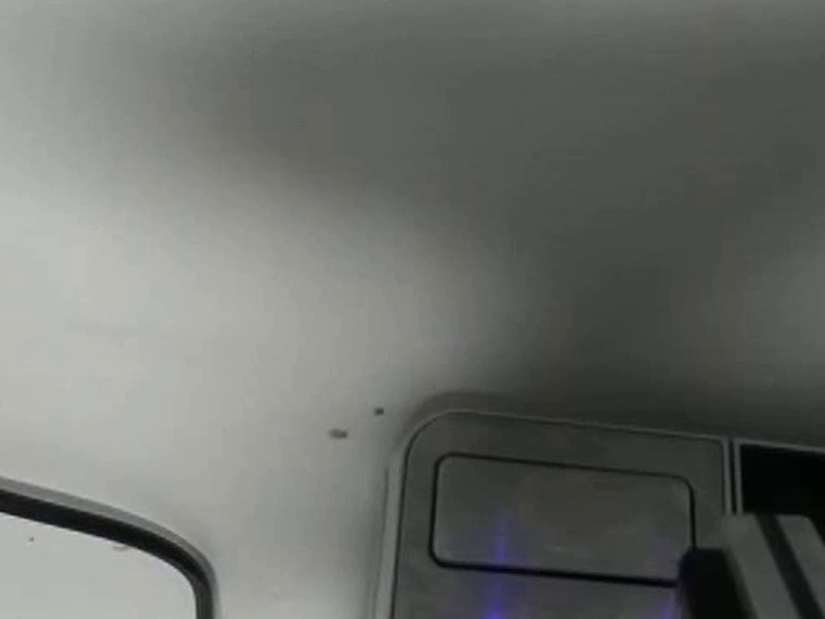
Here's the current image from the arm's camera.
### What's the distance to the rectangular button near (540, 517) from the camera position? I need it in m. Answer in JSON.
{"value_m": 0.252}

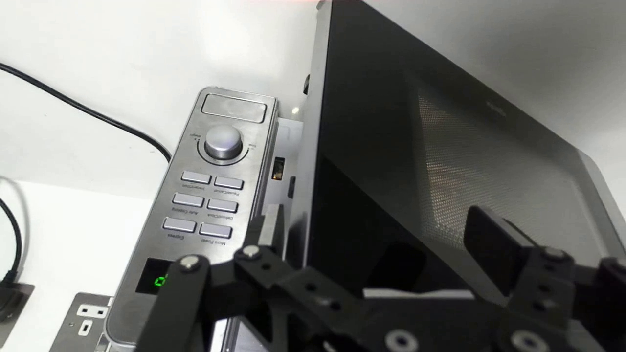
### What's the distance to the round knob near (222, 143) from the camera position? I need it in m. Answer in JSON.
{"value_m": 0.291}

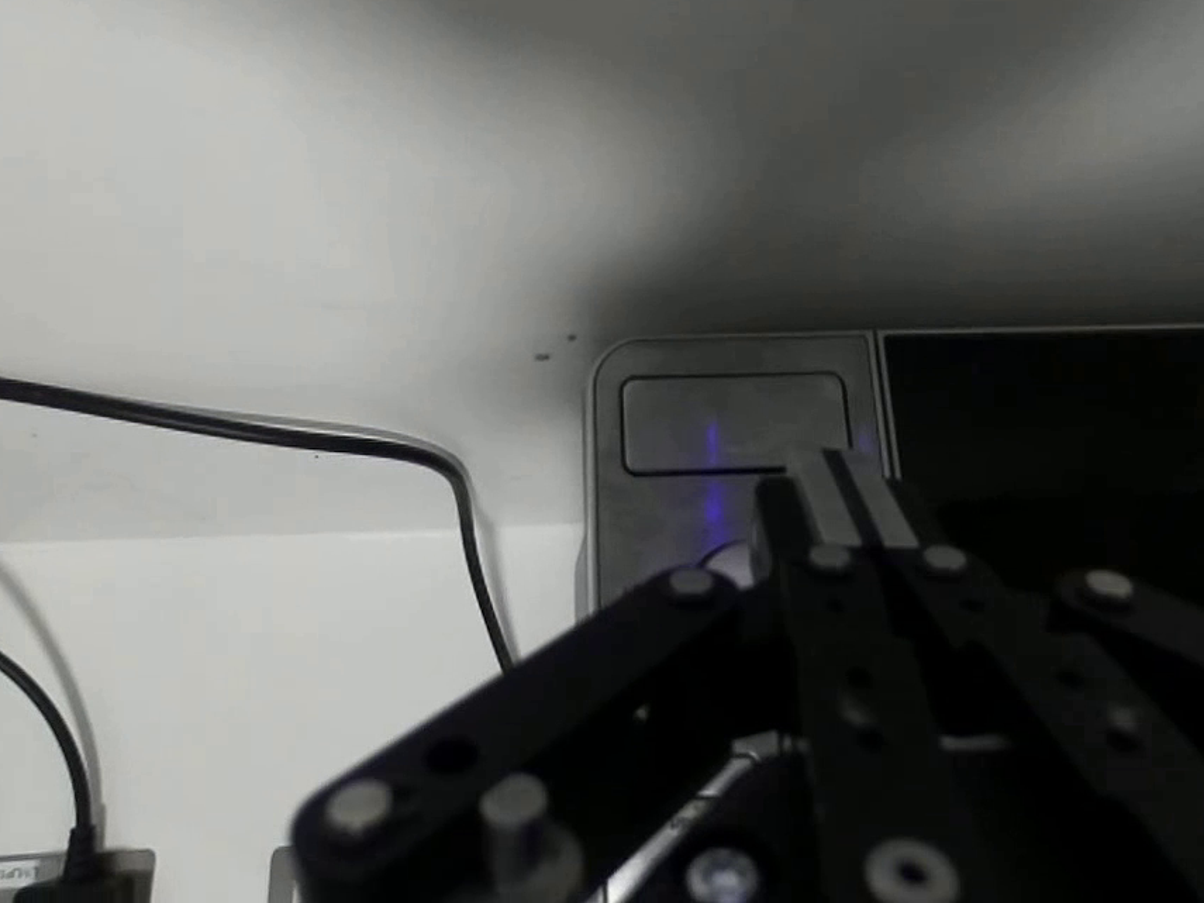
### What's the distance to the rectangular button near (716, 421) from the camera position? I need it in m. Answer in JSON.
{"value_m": 0.256}

